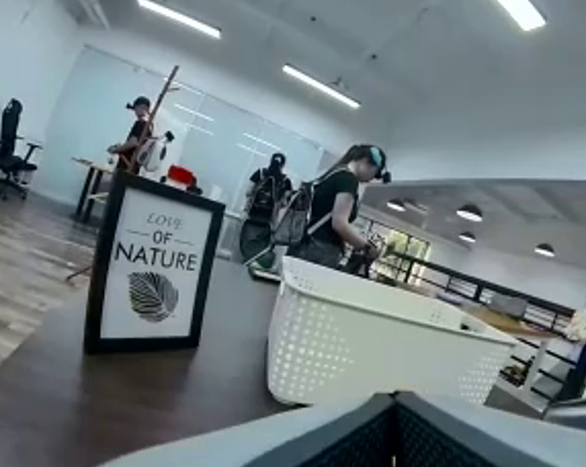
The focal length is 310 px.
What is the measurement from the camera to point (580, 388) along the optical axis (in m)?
1.470

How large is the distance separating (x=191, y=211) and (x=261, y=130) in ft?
16.700

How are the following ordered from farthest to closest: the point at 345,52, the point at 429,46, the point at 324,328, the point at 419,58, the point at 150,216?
the point at 345,52
the point at 419,58
the point at 429,46
the point at 150,216
the point at 324,328

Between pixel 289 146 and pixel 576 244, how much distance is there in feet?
16.251

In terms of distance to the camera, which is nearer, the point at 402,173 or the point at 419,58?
the point at 419,58

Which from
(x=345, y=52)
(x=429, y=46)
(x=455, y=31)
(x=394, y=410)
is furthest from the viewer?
(x=345, y=52)

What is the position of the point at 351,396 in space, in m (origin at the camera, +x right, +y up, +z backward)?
(0.063, -0.203, -0.356)

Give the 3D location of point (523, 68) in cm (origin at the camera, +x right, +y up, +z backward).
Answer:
(246.2, 196.1, -261.8)

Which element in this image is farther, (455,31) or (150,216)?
(455,31)

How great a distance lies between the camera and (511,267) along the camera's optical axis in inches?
168.60

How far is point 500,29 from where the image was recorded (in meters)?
2.366

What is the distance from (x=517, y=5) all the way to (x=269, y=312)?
2.336 metres

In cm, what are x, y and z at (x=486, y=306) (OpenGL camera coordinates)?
(170.5, -67.5, -237.1)

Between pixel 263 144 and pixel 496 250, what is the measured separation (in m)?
4.430

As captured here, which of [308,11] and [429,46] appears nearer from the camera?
[429,46]

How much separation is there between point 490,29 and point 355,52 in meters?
2.114

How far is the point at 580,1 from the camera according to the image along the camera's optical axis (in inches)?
57.27

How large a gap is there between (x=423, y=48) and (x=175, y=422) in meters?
4.286

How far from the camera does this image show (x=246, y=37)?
16.334 ft

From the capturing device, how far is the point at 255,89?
514.4 centimetres

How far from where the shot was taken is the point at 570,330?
1617 millimetres

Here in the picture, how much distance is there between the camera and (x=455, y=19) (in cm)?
261.8

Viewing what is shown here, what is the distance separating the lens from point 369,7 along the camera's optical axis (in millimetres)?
3213
